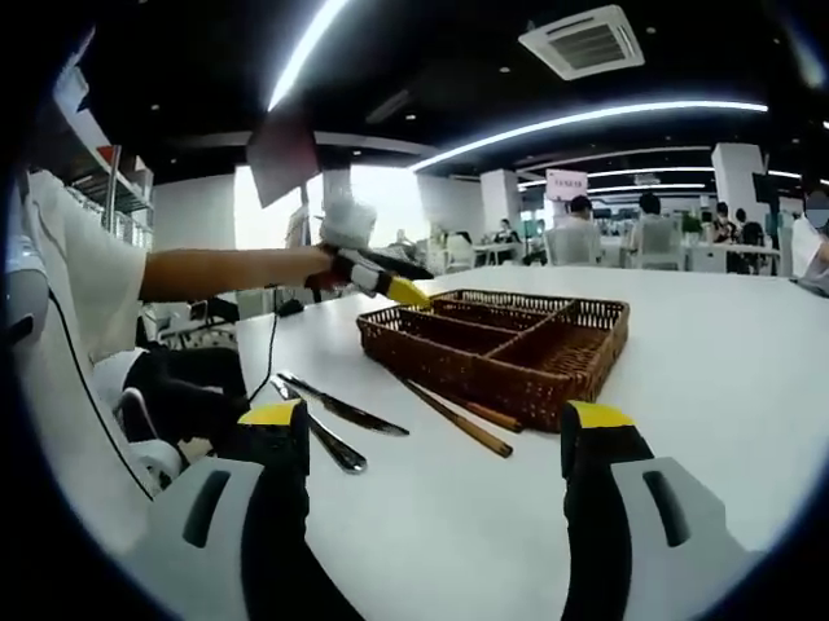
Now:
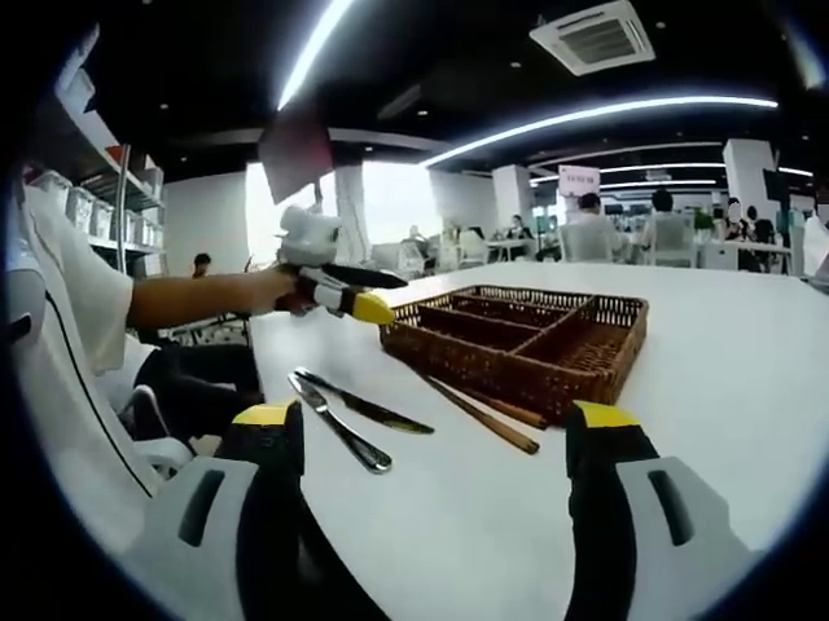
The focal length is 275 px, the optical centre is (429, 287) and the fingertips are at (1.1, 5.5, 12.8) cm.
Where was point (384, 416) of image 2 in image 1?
[362, 418]
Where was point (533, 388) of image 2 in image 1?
[506, 391]
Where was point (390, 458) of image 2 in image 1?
[365, 459]
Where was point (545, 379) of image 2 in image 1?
[521, 382]
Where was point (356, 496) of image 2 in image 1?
[334, 496]
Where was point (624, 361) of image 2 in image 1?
[601, 364]
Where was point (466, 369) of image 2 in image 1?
[443, 372]
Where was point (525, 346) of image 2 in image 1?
[500, 349]
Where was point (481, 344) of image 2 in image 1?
[457, 348]
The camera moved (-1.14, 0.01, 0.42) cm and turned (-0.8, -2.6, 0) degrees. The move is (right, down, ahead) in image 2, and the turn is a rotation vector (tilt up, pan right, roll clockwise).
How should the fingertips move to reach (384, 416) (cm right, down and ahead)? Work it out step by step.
In image 1: (362, 418)
Lens distortion: small
Corrected for the turn = (362, 418) rotated by (0.8, 2.6, 0) degrees = (375, 412)
Parallax in x = 375 - 384 = -9 px, too small to triangulate
Depth by eye ≈ 23.5 cm
Right of the camera ≈ -4.2 cm
Down from the camera ≈ 12.1 cm
Offset = (right, down, depth) - fingertips = (-4.2, 12.1, 23.5) - (1.1, 5.5, 12.8) = (-5.3, 6.6, 10.7) cm
Between the fingers? no
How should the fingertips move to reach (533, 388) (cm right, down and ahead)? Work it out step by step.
In image 1: (506, 391)
Lens distortion: too large to triangulate
Depth by eye ≈ 20.9 cm
Right of the camera ≈ 8.7 cm
Down from the camera ≈ 8.6 cm
Offset = (right, down, depth) - fingertips = (8.7, 8.6, 20.9) - (1.1, 5.5, 12.8) = (7.6, 3.1, 8.1) cm
Between the fingers? no
